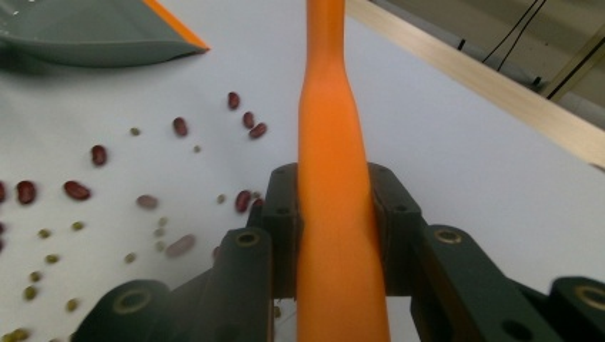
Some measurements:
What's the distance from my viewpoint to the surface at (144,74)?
253 mm
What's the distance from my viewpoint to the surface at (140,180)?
190 mm
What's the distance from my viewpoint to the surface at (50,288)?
147 mm
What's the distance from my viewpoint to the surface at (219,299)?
51 mm
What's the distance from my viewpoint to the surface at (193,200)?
186 mm
